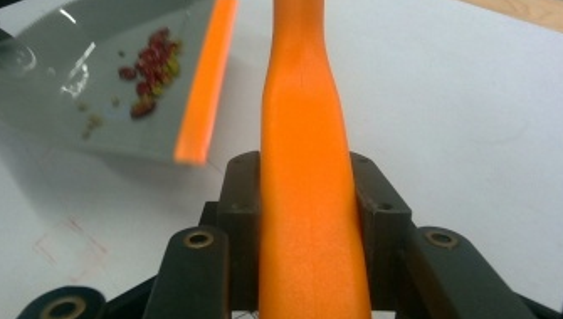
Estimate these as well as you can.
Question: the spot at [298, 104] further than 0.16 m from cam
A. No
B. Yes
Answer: A

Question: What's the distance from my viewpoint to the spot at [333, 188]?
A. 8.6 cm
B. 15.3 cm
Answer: A

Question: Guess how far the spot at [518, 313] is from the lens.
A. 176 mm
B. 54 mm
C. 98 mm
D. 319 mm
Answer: B

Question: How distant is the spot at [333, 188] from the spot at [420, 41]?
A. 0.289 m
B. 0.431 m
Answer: A

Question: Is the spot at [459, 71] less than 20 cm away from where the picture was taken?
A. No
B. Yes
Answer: A

